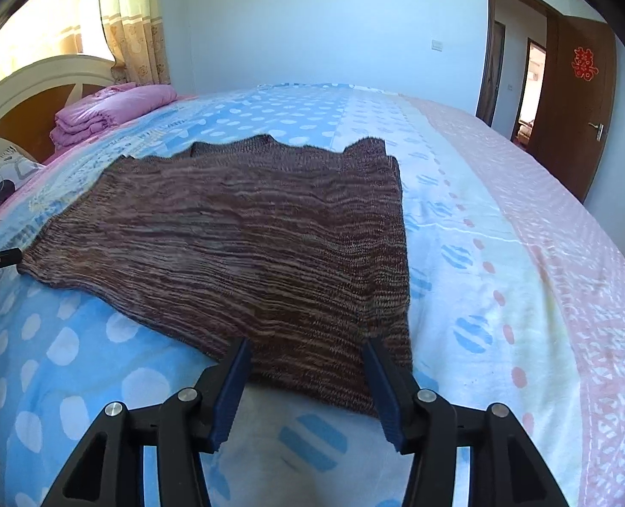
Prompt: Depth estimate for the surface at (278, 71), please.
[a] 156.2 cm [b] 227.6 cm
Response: [a]

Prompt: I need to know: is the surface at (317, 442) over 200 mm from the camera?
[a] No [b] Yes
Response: [a]

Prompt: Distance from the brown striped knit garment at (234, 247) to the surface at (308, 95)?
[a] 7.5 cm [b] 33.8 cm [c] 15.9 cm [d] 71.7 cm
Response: [d]

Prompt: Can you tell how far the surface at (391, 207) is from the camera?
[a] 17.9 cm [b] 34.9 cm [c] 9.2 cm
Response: [a]

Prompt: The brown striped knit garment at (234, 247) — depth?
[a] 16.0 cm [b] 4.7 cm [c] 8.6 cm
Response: [a]

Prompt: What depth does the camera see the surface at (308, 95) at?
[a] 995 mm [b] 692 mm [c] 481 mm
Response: [b]

